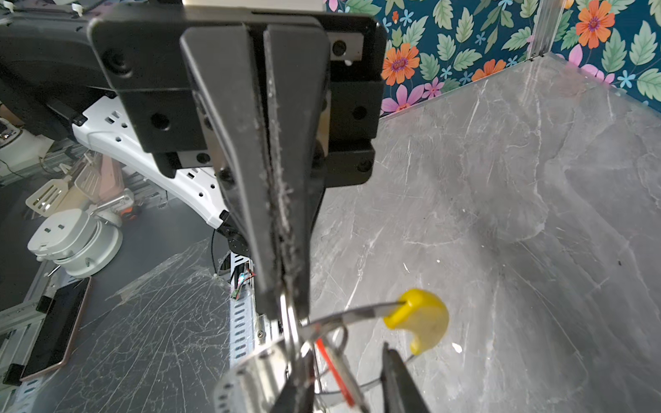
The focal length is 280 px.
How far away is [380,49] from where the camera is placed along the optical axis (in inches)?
4.71

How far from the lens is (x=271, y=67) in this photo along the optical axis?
0.085 m

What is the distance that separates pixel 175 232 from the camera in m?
0.634

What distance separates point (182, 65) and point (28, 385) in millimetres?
696

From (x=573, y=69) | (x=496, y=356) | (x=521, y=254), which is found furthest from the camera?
(x=573, y=69)

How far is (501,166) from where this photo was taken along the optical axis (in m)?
0.512

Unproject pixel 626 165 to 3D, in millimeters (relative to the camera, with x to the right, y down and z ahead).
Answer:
(501, -64, 446)

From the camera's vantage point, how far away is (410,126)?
0.642m

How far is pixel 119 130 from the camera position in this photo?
352 mm

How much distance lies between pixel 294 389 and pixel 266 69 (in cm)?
8.4

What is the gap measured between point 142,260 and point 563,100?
933 millimetres

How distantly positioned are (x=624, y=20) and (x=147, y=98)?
822 mm

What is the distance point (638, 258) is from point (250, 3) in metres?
0.541

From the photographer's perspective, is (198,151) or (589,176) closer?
(198,151)

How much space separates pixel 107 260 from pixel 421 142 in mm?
707

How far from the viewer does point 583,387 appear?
0.310 m

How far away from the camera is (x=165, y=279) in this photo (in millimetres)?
565

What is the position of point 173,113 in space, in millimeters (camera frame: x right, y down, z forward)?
(-61, -35, 115)

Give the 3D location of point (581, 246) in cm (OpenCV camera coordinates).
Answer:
(36.9, 5.5, 39.5)

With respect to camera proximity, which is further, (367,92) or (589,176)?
(589,176)

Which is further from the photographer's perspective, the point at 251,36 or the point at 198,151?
the point at 198,151

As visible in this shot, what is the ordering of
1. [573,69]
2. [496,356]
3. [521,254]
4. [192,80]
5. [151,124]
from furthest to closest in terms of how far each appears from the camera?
1. [573,69]
2. [521,254]
3. [496,356]
4. [151,124]
5. [192,80]

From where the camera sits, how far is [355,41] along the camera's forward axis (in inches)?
4.57
